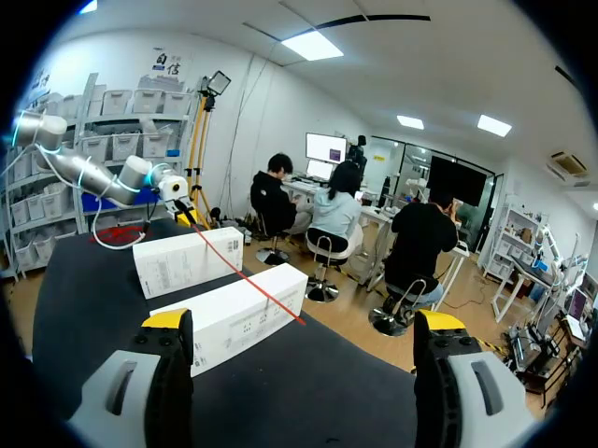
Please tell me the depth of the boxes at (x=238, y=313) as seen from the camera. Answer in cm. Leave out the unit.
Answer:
25
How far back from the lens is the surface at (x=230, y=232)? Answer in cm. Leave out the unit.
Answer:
47
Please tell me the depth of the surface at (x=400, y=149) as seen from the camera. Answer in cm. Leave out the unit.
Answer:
487
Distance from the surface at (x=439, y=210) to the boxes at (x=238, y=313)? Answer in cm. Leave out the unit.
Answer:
134
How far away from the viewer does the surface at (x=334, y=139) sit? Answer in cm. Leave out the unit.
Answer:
226
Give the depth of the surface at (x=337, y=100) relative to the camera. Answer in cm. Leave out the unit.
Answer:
370
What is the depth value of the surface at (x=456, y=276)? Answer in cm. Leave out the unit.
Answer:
245
